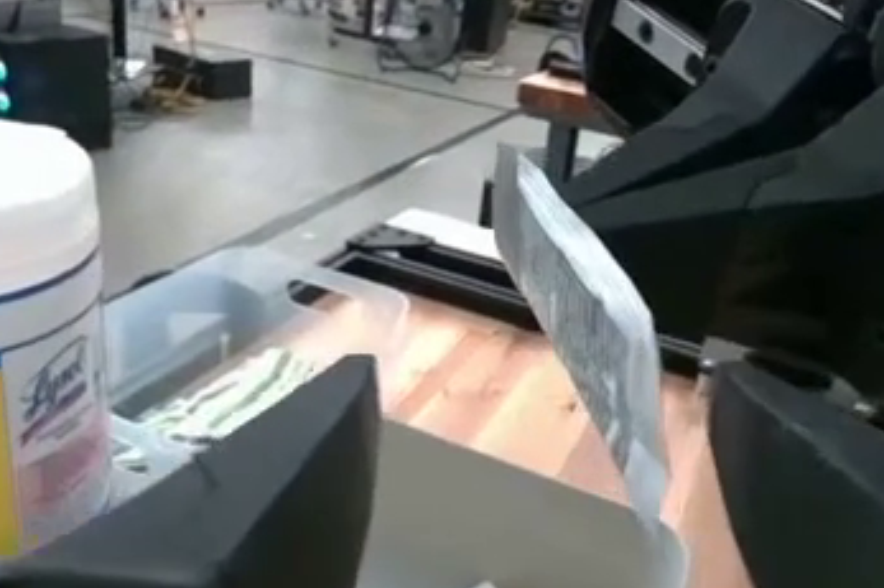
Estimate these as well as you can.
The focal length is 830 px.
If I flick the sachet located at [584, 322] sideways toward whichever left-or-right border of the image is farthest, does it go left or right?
left
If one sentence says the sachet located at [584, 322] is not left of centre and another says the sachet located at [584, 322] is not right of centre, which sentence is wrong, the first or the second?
the second
